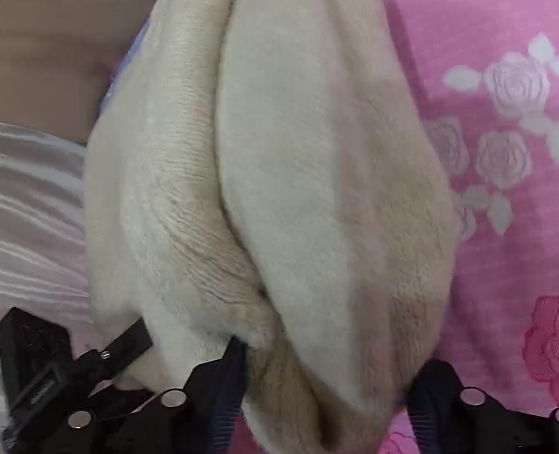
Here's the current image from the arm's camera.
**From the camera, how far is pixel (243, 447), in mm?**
Estimated at 195 mm.

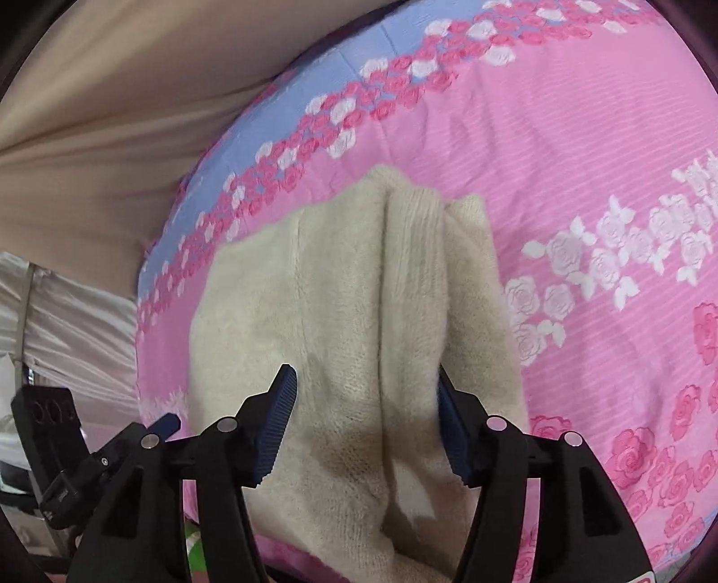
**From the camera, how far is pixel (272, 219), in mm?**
Estimated at 294 mm.

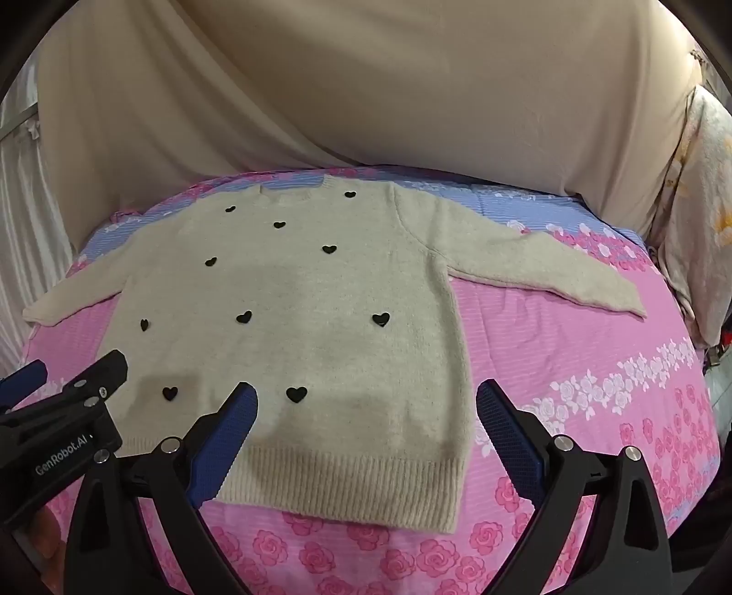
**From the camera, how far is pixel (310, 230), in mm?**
Estimated at 402 mm.

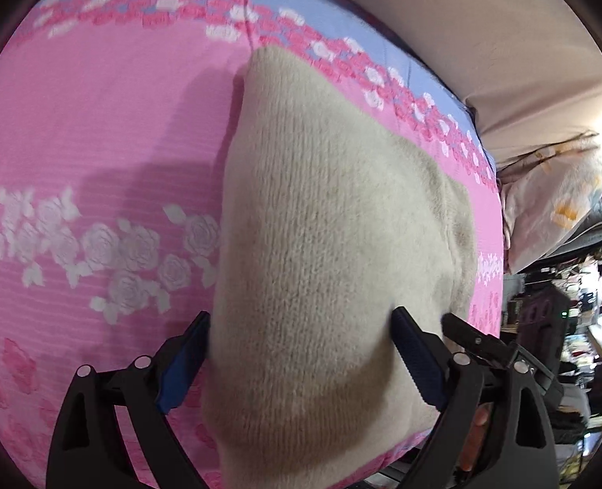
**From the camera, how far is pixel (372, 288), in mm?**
Estimated at 108 mm.

